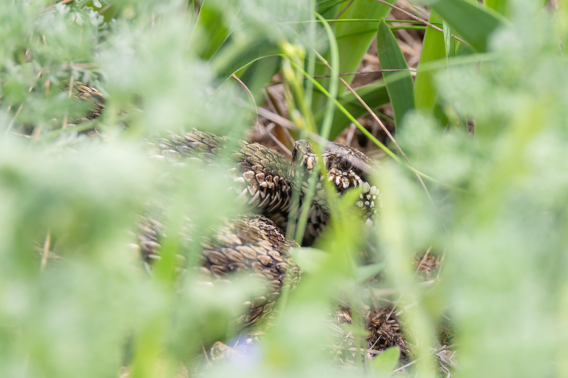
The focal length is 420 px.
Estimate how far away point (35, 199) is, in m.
0.100
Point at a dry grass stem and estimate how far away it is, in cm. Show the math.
Pixel: (45, 251)
Endpoints: (42, 271), (49, 231)
Size in pixels = √((49 − 42)² + (271 − 231)²) = 41 px
Physical size ≈ 1.5 cm
Depth = focal length × physical size / size in pixels = 420 × 1.5 / 41 = 15.4 cm
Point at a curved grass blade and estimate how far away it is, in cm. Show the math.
Pixel: (323, 128)
Endpoints: (301, 242), (326, 21)
Size in pixels = √((326 − 301)² + (242 − 21)²) = 222 px
Physical size ≈ 8.5 cm
Depth = focal length × physical size / size in pixels = 420 × 8.5 / 222 = 16.1 cm
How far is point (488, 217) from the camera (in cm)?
11.7
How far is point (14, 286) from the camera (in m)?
0.105
